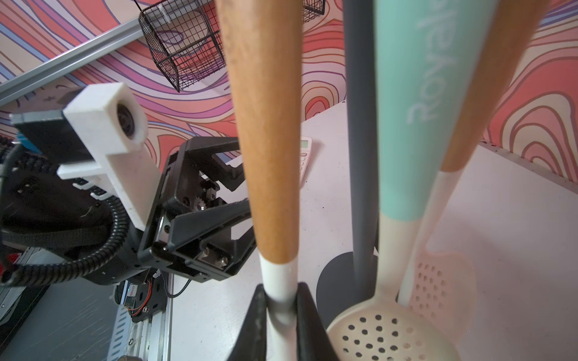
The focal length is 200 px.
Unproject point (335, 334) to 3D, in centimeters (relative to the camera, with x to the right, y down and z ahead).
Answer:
(4.6, 11.7, 16.4)

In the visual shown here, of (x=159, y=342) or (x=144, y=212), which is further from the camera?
(x=159, y=342)

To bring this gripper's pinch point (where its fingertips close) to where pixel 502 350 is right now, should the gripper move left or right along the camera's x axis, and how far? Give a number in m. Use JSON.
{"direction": "right", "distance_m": 0.269}

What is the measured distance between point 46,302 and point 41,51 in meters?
0.553

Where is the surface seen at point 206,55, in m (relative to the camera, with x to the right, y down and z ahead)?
(-0.184, -0.291, 0.508)

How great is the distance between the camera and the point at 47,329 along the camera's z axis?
45.6 centimetres

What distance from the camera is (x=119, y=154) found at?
4.90 inches

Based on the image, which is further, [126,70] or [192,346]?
[126,70]

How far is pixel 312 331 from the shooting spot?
2.60 inches

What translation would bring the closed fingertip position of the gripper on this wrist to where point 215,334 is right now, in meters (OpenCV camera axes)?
(-0.110, 0.199, 0.255)

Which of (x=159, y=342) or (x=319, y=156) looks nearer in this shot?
(x=159, y=342)

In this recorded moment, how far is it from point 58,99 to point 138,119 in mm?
35

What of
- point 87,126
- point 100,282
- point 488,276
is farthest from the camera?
point 488,276

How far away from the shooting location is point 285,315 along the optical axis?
8.4cm

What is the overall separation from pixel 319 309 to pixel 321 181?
25.6cm

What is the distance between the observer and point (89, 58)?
1.454 ft

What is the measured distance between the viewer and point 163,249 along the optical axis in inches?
5.61

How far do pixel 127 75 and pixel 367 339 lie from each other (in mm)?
664

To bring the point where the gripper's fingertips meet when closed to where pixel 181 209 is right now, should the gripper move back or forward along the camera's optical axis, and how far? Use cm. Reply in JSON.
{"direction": "forward", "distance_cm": 5.7}

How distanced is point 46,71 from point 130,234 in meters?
0.547

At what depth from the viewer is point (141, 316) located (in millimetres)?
401

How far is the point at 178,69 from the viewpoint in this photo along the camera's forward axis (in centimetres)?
50.4

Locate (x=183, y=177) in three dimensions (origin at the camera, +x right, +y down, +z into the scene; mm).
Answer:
(-78, -1, 164)

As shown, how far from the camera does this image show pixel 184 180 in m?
0.164

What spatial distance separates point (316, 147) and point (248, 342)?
1.773ft

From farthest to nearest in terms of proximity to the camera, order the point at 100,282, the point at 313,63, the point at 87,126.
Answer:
the point at 313,63 → the point at 100,282 → the point at 87,126

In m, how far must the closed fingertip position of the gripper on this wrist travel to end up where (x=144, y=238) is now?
0.104
